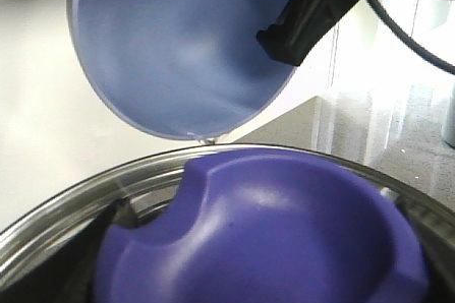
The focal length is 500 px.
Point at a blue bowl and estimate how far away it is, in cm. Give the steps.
Pixel: (278, 256)
Edge pixels: (100, 253), (421, 253)
Apparent span = 421 - 100 = 321 px
True span ≈ 6.0 cm
Distance = focal length × true span / apparent span = 500 × 6.0 / 321 = 9.3 cm
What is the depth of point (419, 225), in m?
0.106
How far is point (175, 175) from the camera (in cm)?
23.2
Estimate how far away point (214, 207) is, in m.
0.101
